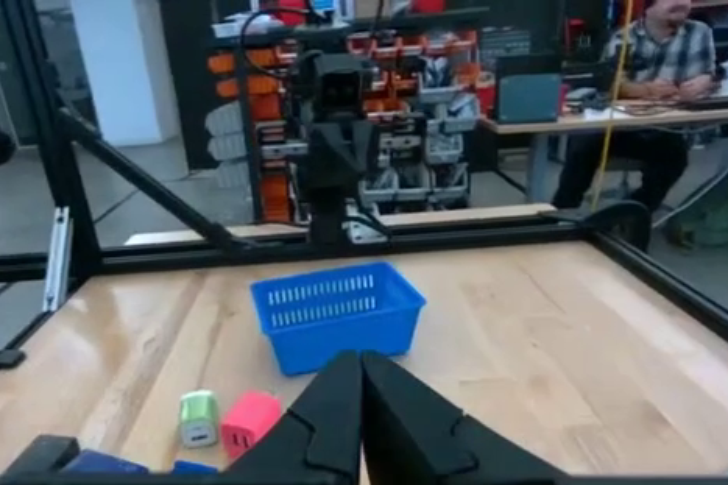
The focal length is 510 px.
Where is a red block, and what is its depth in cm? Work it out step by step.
Position in the image: (251, 418)
Edges: (224, 447), (269, 397)
Size in the image = sqrt((269 - 224)^2 + (447 - 397)^2) = 67 px
Real size: about 4.9 cm
Distance = focal length * real size / size in the image = 510 * 4.9 / 67 = 37.3 cm
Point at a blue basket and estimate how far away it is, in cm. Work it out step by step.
Position in the image: (339, 326)
Edges: (262, 331), (424, 299)
Size in the image = sqrt((424 - 262)^2 + (331 - 299)^2) = 165 px
Real size: about 15.3 cm
Distance = focal length * real size / size in the image = 510 * 15.3 / 165 = 47.3 cm
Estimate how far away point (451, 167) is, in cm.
216.6
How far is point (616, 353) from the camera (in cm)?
46.0
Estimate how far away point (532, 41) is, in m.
3.218
